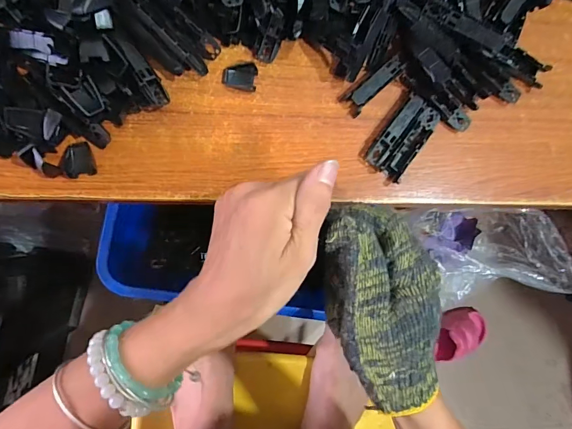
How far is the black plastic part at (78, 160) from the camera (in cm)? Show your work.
Endpoints: (59, 163), (96, 163)
Real span ~ 2.5 cm
Span in the image = 96 - 59 = 37 px
Focal length ~ 370 px
Distance from the camera = focal length * real span / span in the image = 370 * 2.5 / 37 = 25.0 cm
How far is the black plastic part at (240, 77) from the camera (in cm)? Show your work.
Endpoints: (222, 74), (258, 74)
Real span ~ 2.6 cm
Span in the image = 258 - 222 = 36 px
Distance from the camera = focal length * real span / span in the image = 370 * 2.6 / 36 = 26.7 cm
